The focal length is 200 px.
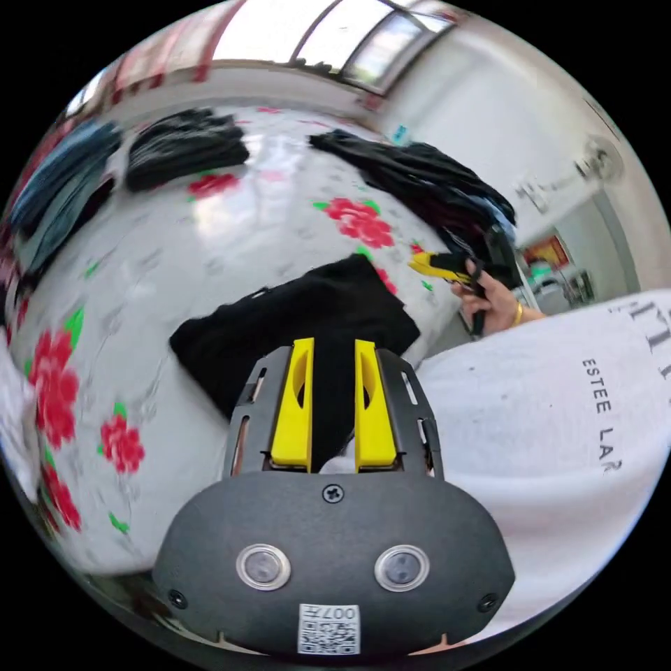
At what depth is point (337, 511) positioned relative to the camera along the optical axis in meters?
0.04

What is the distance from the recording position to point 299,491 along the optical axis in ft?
0.15

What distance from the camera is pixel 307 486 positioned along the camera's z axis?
0.05m

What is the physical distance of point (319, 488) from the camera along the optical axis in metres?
0.05

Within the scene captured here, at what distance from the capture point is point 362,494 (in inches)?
1.77

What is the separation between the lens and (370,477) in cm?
4.9
